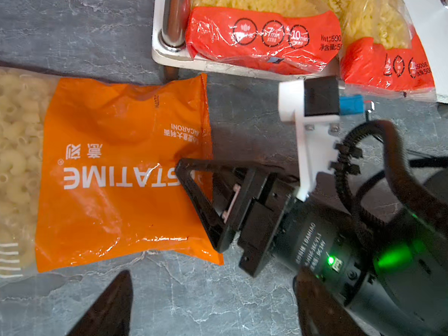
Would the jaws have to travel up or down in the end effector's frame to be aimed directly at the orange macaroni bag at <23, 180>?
down
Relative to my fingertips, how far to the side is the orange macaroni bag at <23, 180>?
left 14.3 centimeters
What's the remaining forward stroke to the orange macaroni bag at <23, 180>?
9.9 centimeters
